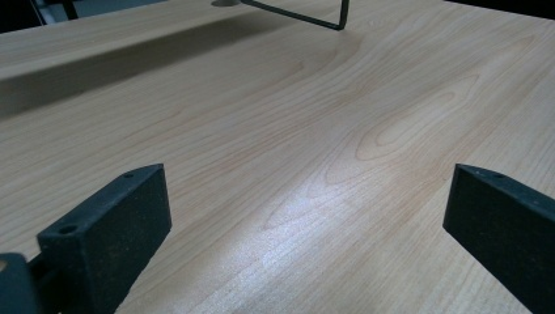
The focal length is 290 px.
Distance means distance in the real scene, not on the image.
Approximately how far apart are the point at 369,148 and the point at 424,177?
0.028m

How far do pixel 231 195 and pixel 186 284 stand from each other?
0.126ft

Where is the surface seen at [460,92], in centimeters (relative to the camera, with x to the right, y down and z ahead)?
(11.5, -4.1, 17.8)

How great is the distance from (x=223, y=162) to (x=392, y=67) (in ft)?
0.475

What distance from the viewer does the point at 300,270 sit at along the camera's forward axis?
0.310 feet

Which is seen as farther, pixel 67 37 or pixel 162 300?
pixel 67 37

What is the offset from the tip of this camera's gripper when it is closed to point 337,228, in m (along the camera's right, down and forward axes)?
(0.013, 0.019, -0.007)

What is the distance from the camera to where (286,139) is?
5.71 inches

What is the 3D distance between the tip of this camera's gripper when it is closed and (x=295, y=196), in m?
0.010

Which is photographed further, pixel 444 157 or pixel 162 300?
pixel 444 157

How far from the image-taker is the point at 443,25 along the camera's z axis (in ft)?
0.870

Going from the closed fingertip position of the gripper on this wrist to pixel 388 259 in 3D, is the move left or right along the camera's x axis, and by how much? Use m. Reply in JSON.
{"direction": "right", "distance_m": 0.028}

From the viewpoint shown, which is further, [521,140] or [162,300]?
[521,140]

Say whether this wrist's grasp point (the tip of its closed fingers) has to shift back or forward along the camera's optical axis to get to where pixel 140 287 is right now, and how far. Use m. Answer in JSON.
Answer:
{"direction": "back", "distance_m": 0.023}

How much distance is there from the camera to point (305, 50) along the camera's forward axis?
226 mm

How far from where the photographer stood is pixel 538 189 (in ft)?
0.324

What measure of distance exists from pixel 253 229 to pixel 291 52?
16.1cm

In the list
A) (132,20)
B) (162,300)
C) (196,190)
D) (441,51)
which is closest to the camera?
(162,300)

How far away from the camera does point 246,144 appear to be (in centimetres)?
14.2

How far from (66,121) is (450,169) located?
20.2 centimetres

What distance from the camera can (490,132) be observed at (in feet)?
0.486

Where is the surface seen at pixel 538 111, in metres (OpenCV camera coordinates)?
(0.149, -0.026, 0.161)

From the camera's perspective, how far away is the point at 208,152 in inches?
5.44

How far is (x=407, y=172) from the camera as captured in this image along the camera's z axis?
0.128 m

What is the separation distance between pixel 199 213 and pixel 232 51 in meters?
0.156

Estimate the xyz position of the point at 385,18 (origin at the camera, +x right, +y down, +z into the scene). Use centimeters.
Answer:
(10.8, -13.8, 28.2)

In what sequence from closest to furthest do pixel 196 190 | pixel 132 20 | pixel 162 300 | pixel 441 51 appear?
pixel 162 300, pixel 196 190, pixel 441 51, pixel 132 20
